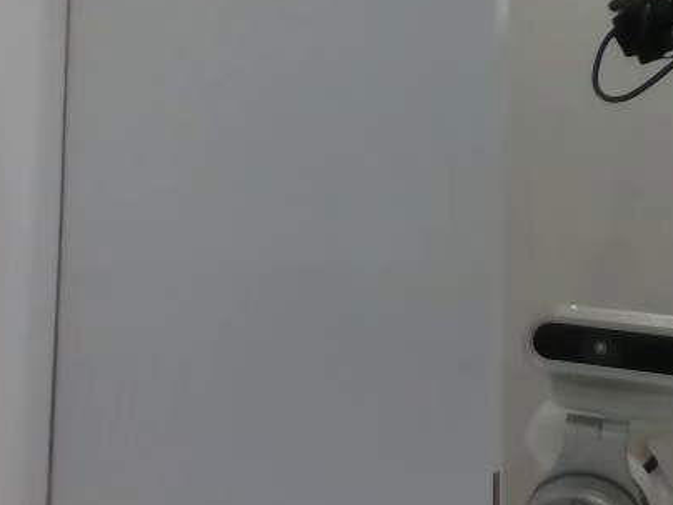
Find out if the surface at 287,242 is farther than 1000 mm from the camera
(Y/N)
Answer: N.
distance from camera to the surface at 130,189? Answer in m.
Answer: Approx. 0.833 m.
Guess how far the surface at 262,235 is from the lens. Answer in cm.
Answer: Approx. 80.9 cm.
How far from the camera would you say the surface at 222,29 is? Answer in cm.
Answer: Approx. 82.6 cm.
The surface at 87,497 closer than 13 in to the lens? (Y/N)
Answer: N.
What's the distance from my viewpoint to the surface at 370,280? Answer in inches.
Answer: Approx. 31.1 in.
